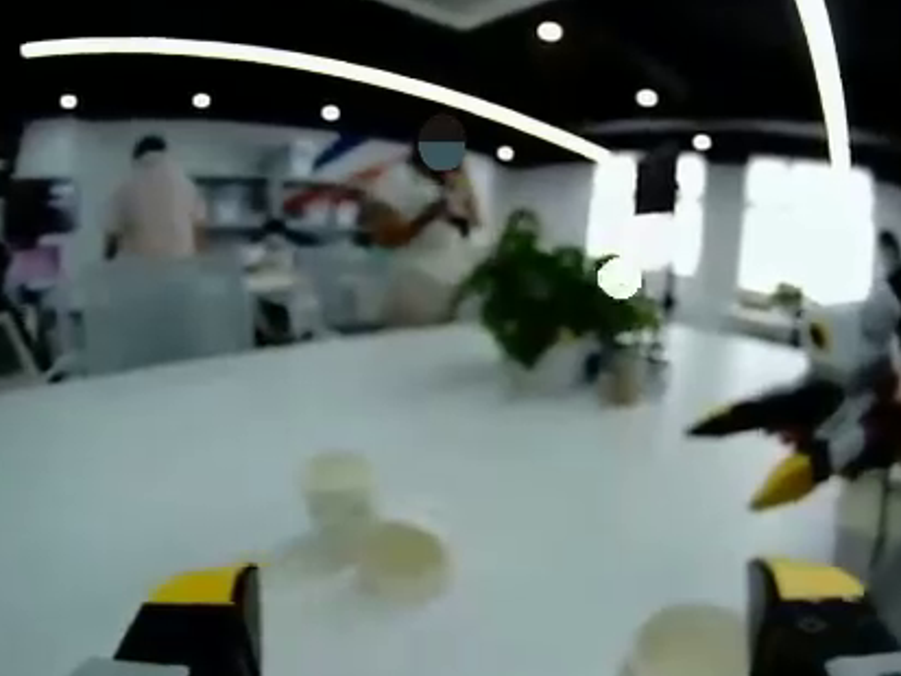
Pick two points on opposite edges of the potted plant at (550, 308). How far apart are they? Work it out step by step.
Physical size ≈ 28.8 cm
Edge pixels: (493, 250), (596, 354)
Size in the image = √((596 - 493)² + (354 - 250)²) = 146 px
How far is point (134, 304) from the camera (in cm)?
84.3
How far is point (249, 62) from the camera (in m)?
3.45
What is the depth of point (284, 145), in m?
4.48
